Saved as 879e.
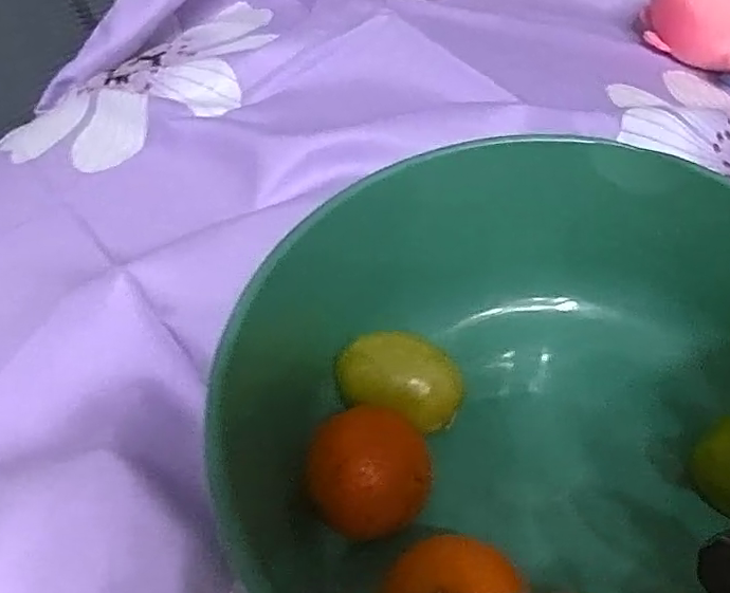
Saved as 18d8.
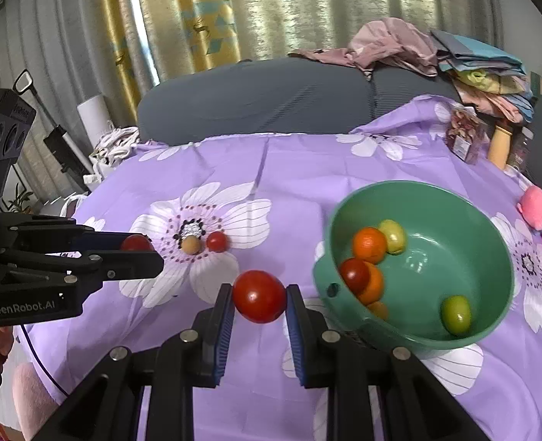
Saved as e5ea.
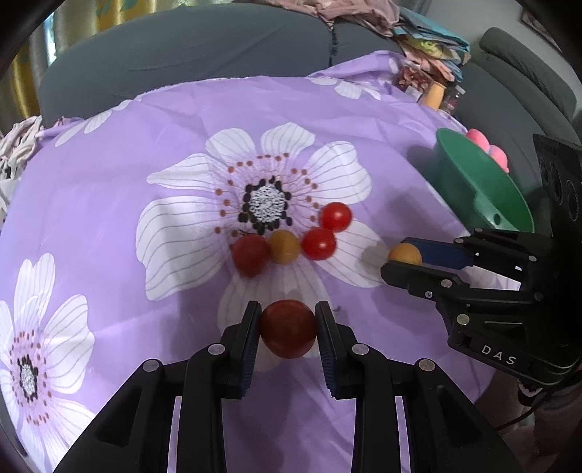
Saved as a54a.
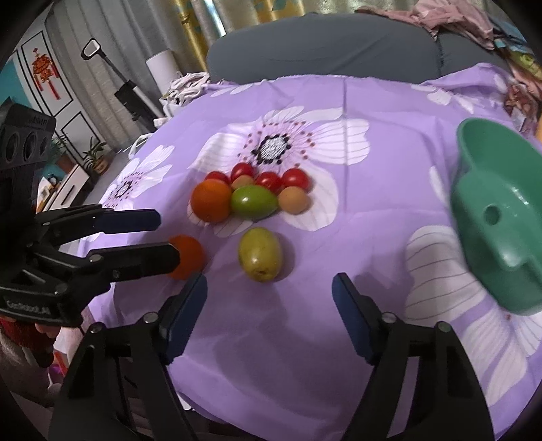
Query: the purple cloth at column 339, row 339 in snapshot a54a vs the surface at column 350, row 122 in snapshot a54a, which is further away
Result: The surface at column 350, row 122 in snapshot a54a
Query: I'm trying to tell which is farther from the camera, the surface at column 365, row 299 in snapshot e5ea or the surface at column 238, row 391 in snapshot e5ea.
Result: The surface at column 365, row 299 in snapshot e5ea
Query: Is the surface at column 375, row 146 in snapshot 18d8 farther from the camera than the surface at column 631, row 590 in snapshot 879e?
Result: Yes
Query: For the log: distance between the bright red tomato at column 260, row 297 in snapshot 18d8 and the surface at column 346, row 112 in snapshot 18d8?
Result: 60 centimetres
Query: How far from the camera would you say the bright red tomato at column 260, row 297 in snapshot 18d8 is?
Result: 10 centimetres
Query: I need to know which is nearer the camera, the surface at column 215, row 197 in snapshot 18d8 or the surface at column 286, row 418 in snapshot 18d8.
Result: The surface at column 286, row 418 in snapshot 18d8
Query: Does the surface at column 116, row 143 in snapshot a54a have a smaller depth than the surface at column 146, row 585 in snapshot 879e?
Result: No
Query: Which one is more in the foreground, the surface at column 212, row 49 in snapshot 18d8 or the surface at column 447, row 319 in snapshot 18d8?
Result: The surface at column 447, row 319 in snapshot 18d8
